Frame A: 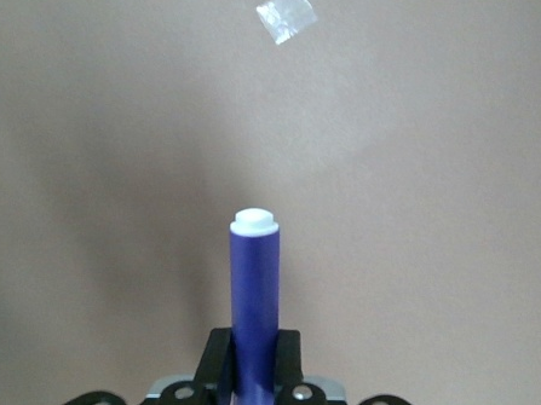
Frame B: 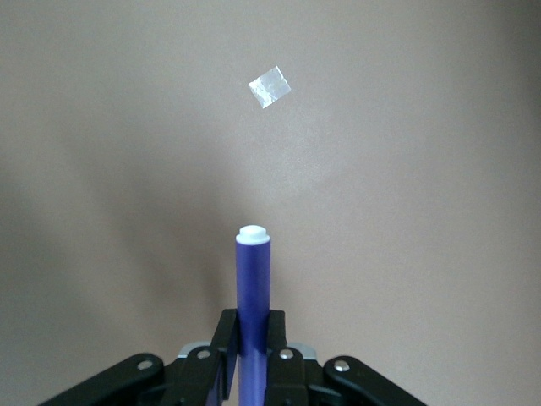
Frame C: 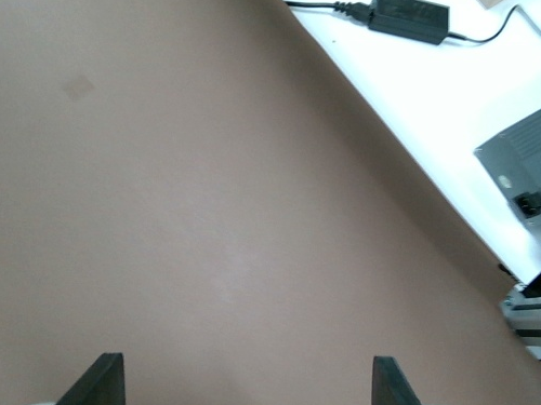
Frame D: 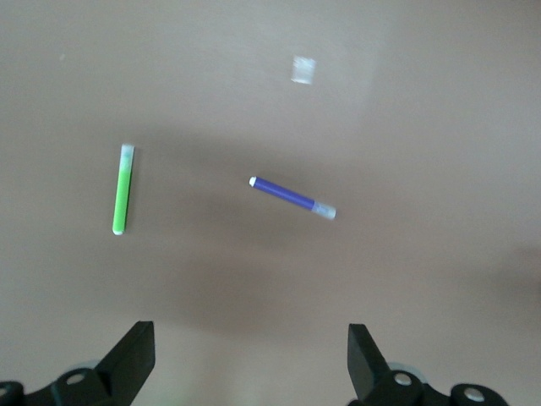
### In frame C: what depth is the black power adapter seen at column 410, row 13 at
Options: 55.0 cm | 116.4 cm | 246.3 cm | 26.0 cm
55.0 cm

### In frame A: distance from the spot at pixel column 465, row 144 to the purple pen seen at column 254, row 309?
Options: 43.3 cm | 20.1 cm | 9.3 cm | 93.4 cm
20.1 cm

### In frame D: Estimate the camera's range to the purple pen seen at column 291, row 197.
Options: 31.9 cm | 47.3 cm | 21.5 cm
47.3 cm

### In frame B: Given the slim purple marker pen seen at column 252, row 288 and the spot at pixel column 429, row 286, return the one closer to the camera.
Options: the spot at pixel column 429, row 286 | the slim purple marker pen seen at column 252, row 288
the slim purple marker pen seen at column 252, row 288

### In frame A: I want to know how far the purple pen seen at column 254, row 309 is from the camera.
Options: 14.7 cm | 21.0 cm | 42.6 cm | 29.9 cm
14.7 cm

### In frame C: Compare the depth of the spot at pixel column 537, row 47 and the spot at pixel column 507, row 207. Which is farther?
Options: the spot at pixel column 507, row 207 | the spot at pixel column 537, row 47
the spot at pixel column 537, row 47

